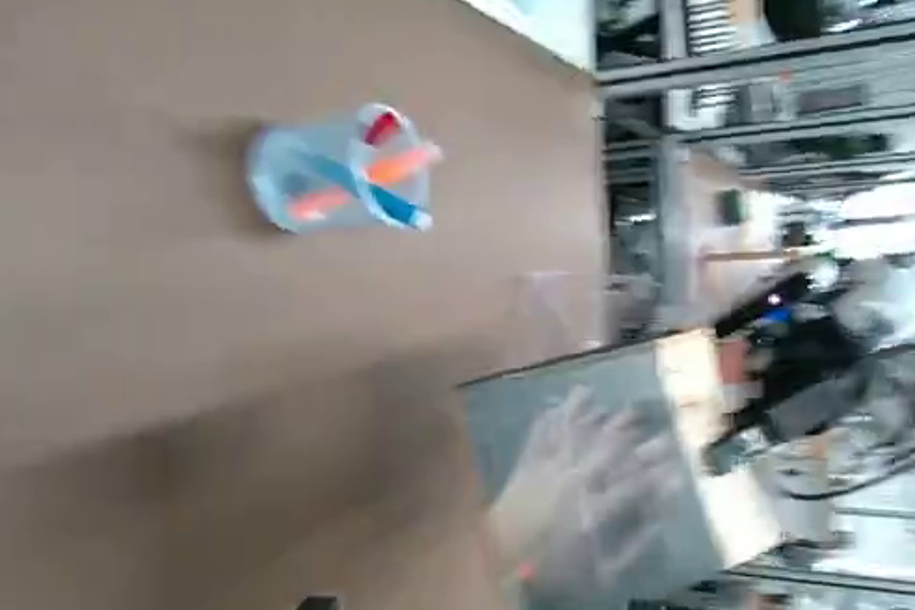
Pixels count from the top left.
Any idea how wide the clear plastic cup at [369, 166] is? Approx. 8.8cm
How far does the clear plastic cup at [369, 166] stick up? Approx. 11.4cm
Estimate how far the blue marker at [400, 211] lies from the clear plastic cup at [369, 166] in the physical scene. Approx. 5.1cm
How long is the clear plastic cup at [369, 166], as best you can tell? Approx. 13.9cm
